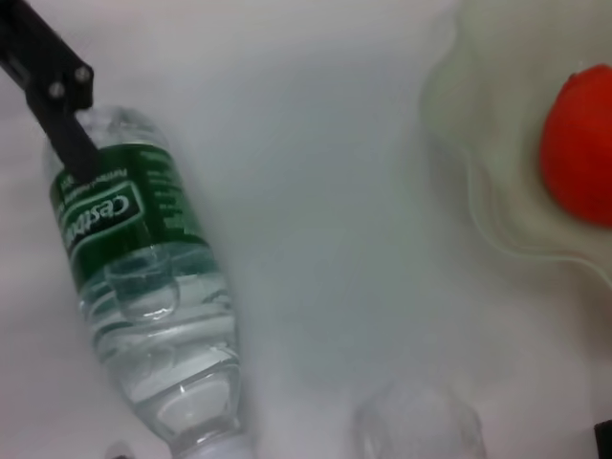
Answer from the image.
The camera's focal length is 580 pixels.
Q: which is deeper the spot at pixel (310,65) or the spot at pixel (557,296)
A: the spot at pixel (310,65)
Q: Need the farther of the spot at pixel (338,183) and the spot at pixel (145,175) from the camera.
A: the spot at pixel (338,183)
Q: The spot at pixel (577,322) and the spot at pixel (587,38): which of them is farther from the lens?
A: the spot at pixel (587,38)
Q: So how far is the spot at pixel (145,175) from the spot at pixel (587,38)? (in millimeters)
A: 258 mm
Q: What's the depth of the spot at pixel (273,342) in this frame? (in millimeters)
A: 278 mm
